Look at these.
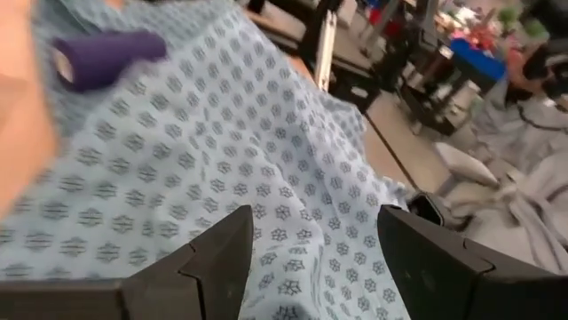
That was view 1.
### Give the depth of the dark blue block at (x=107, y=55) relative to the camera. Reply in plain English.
The photo places the dark blue block at (x=107, y=55) at a depth of 26.8 cm.

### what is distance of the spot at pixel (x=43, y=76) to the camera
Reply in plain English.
In this image, the depth of the spot at pixel (x=43, y=76) is roughly 25.5 cm.

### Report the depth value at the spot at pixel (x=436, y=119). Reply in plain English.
The camera sees the spot at pixel (x=436, y=119) at a depth of 339.7 cm.

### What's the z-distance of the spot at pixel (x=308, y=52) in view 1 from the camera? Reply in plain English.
The estimated depth of the spot at pixel (x=308, y=52) in view 1 from the camera is 61.4 cm.

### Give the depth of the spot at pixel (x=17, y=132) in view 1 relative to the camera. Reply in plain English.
The spot at pixel (x=17, y=132) in view 1 has a depth from the camera of 20.5 cm.

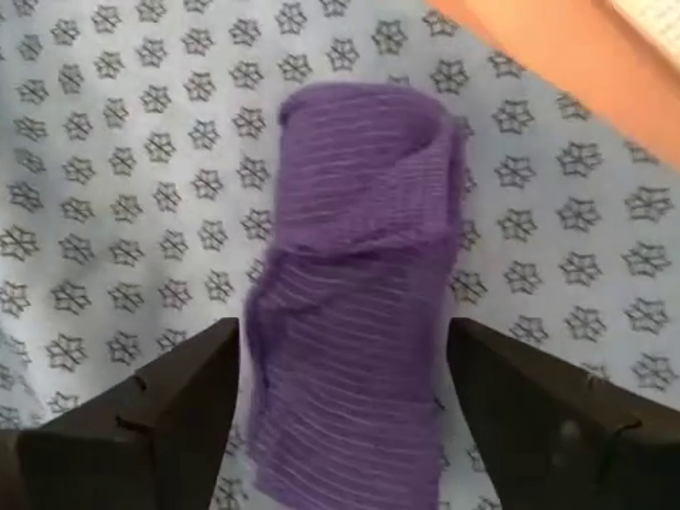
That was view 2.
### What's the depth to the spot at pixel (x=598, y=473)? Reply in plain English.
Looking through the camera, the spot at pixel (x=598, y=473) is about 6.3 cm away.

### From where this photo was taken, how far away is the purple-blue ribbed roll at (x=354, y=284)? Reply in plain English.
Measured from the camera, the purple-blue ribbed roll at (x=354, y=284) is 10.9 cm away.

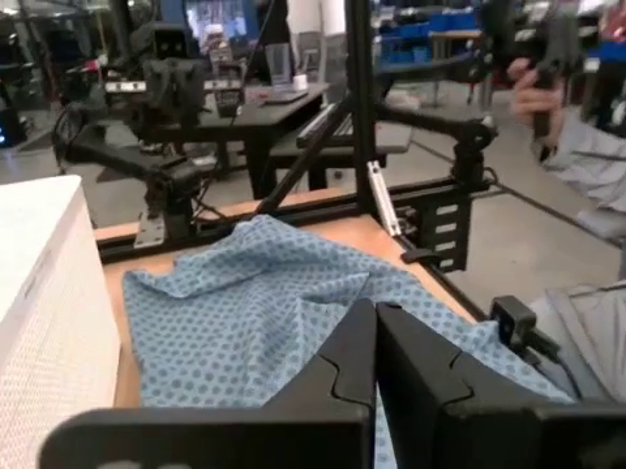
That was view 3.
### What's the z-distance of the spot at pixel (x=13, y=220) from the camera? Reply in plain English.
Along the camera's viewing axis, the spot at pixel (x=13, y=220) is 48.7 cm out.

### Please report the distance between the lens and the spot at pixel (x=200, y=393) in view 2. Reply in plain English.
The depth at the spot at pixel (x=200, y=393) in view 2 is 7.4 cm.

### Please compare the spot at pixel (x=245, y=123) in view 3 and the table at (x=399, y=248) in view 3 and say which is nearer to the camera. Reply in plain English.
Comparing the spot at pixel (x=245, y=123) in view 3 with the table at (x=399, y=248) in view 3, the nearer to the camera is the table at (x=399, y=248) in view 3.

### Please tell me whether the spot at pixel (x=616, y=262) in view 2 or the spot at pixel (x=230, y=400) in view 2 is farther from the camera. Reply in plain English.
Of the spot at pixel (x=616, y=262) in view 2 and the spot at pixel (x=230, y=400) in view 2, the camera is farther from the spot at pixel (x=616, y=262) in view 2.

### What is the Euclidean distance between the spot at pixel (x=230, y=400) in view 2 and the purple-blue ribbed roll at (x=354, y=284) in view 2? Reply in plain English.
The distance separating the spot at pixel (x=230, y=400) in view 2 and the purple-blue ribbed roll at (x=354, y=284) in view 2 is roughly 3.8 cm.

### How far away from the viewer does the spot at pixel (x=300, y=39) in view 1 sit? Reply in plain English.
The distance between the lens and the spot at pixel (x=300, y=39) in view 1 is 67.0 cm.

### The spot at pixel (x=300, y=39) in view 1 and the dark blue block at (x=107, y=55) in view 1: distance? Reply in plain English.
The distance separating the spot at pixel (x=300, y=39) in view 1 and the dark blue block at (x=107, y=55) in view 1 is roughly 48.6 cm.

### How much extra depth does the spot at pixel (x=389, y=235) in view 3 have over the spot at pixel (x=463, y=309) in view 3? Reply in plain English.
The front-to-back separation from the spot at pixel (x=463, y=309) in view 3 back to the spot at pixel (x=389, y=235) in view 3 is 22.0 cm.

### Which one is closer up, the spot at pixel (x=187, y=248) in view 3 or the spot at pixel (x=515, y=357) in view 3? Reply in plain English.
Looking at the spot at pixel (x=187, y=248) in view 3 and the spot at pixel (x=515, y=357) in view 3, the camera sits closer to the spot at pixel (x=515, y=357) in view 3.

